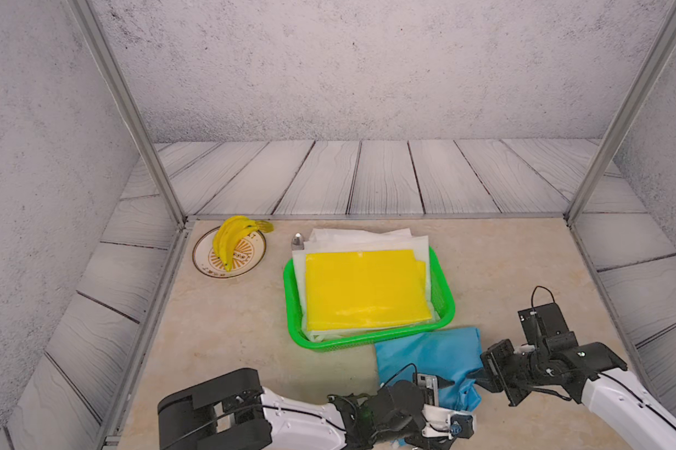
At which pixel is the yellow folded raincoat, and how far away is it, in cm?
(356, 286), 96.2 cm
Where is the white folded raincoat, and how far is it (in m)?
(318, 241), 1.012 m
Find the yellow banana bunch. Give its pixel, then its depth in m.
(232, 229), 1.124 m
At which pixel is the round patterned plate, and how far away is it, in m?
(249, 252), 1.146 m
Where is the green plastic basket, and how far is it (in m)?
(443, 298), 0.937 m
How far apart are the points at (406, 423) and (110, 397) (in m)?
0.694
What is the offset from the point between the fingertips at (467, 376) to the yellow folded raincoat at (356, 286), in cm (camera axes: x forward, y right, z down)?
15.7, -21.3, -16.0
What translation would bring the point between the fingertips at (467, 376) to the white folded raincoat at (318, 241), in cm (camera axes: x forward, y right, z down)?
20.7, -30.5, -26.5
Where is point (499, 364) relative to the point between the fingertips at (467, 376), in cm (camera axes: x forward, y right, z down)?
-8.6, 3.3, -4.8
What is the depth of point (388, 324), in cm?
90.2
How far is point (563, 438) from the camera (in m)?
0.834
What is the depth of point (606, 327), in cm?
100.6
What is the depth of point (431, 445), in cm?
70.0
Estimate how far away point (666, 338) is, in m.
0.906
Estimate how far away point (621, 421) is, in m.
0.513
